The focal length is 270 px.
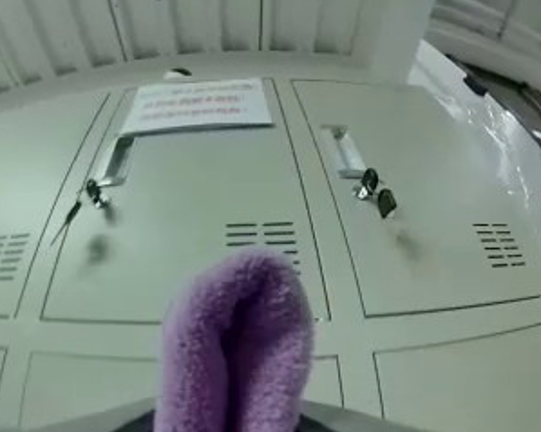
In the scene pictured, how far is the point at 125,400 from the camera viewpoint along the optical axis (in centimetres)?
15.8

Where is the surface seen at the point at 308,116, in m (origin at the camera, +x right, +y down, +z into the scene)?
(0.058, -0.147, 0.406)

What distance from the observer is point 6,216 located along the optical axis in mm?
250

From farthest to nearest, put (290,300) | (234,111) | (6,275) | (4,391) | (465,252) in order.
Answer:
1. (234,111)
2. (465,252)
3. (6,275)
4. (4,391)
5. (290,300)

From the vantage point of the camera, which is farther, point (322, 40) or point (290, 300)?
point (322, 40)

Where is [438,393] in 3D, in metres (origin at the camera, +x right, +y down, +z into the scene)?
(0.149, 0.142, 0.189)

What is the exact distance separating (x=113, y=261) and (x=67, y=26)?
5.265 feet

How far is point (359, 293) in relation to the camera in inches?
9.38

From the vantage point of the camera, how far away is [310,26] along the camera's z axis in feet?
4.361

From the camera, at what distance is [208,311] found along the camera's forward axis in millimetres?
64

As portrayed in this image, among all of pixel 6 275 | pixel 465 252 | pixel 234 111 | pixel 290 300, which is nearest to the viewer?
pixel 290 300

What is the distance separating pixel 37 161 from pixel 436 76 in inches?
91.41

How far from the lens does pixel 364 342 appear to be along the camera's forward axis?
211mm

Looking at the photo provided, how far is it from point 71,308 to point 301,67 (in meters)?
1.426

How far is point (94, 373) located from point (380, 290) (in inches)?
10.20

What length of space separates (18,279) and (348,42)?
1.712m

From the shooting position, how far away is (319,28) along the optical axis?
4.396 ft

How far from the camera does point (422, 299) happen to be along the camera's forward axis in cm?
24.2

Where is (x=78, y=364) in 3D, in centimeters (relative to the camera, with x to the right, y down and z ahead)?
(-15.4, 11.9, 16.7)

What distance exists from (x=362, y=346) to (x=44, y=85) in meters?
1.848

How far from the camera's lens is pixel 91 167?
30.9 cm

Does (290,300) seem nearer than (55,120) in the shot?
Yes

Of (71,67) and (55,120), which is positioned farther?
(71,67)
